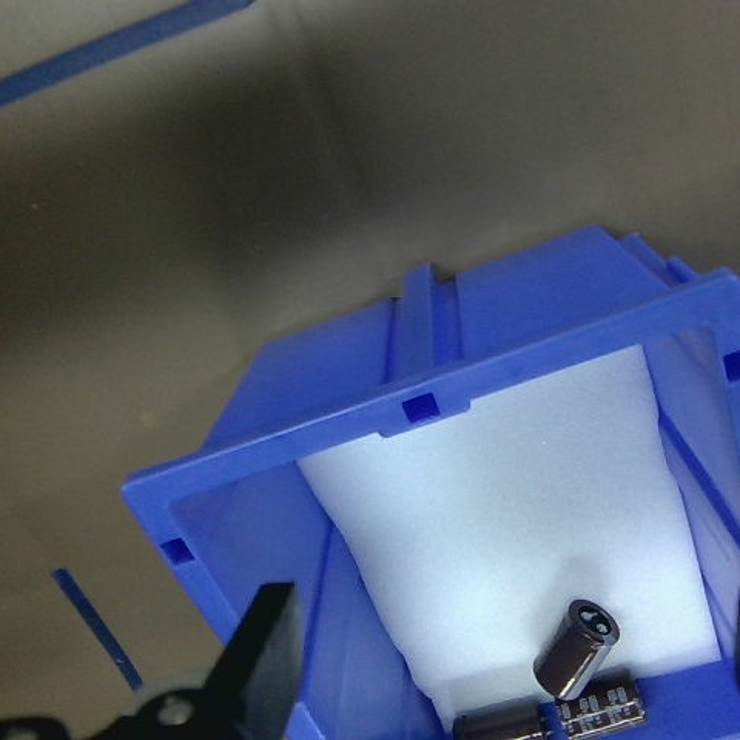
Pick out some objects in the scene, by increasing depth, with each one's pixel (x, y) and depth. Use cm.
1. white foam sheet: [469, 535]; 36.6 cm
2. black cylindrical capacitor: [586, 634]; 37.1 cm

